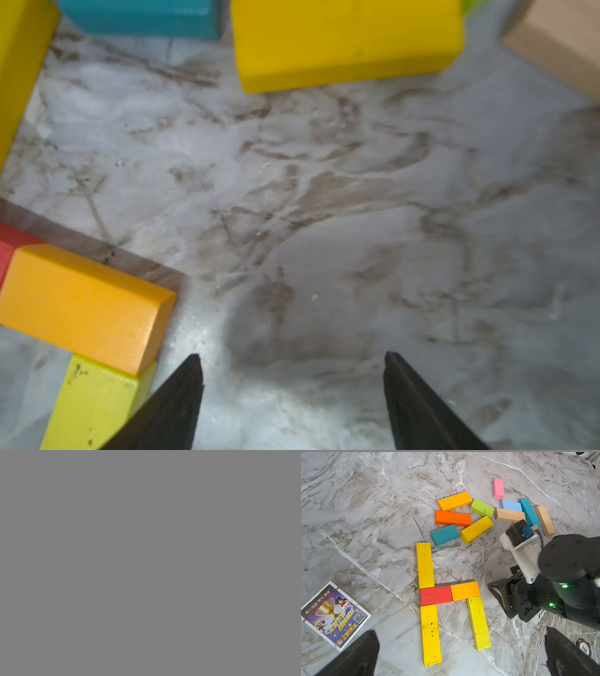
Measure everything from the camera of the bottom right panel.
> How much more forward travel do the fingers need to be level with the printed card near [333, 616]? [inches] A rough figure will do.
5 in or so.
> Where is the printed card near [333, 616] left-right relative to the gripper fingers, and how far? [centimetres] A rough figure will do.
20 cm to the left, approximately.
